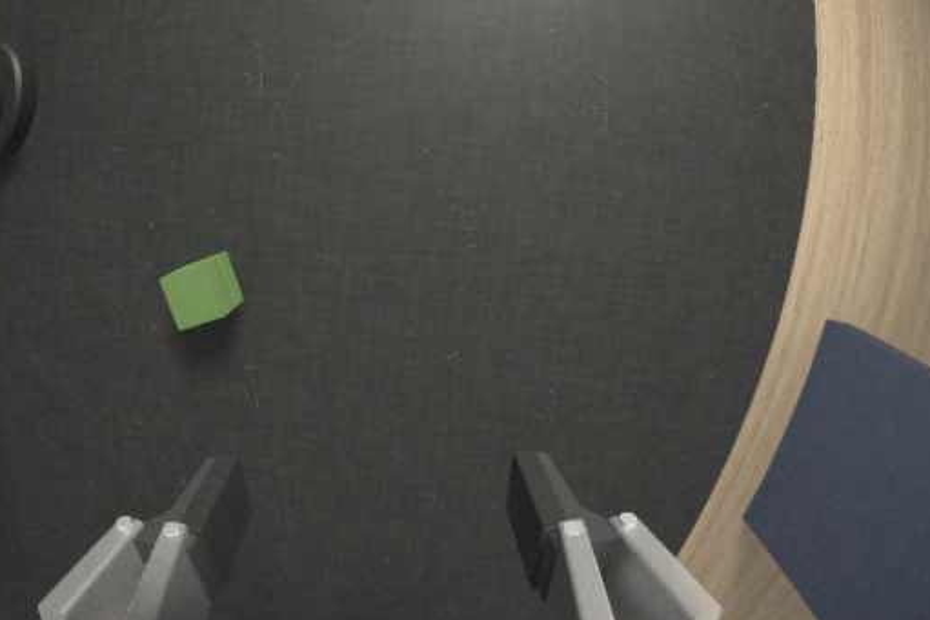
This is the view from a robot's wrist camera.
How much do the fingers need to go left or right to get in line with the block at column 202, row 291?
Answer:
left: 9.5cm
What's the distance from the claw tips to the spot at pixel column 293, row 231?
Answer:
roughly 15.7cm
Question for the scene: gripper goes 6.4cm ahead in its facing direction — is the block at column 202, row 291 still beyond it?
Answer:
yes
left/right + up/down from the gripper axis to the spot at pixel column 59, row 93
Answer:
left: 21.5cm and up: 17.1cm
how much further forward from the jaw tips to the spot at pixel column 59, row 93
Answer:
roughly 13.5cm
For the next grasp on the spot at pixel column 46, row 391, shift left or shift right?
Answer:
left
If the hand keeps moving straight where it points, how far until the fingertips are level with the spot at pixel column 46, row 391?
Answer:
roughly 14.3cm
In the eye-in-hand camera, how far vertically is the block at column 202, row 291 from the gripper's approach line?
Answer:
up: 3.9cm
